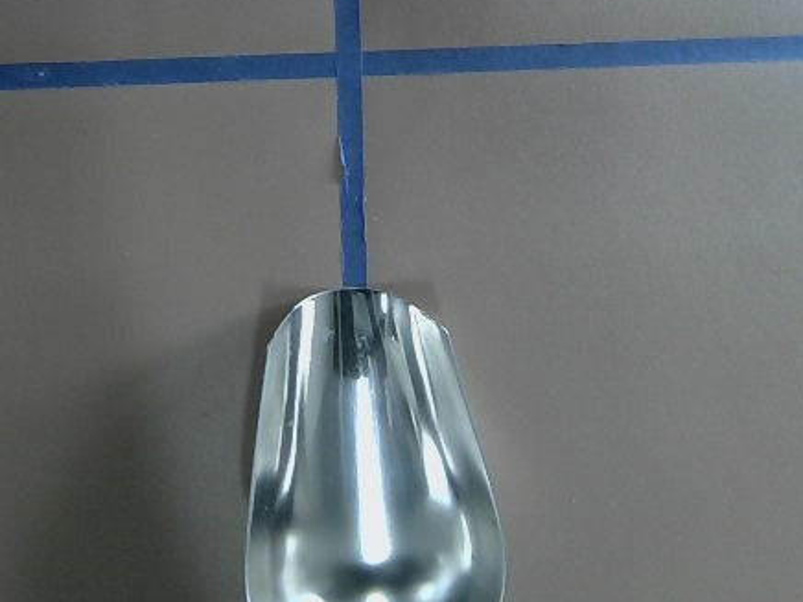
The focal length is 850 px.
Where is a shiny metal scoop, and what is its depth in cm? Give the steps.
Position in the image: (372, 514)
Opposite edges: (255, 454), (479, 454)
Apparent size = 479 - 255 = 224 px
True size ~ 8.7 cm
Distance = focal length * true size / apparent size = 850 * 8.7 / 224 = 33.0 cm
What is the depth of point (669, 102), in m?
0.35
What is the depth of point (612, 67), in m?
0.34
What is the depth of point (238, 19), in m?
0.33
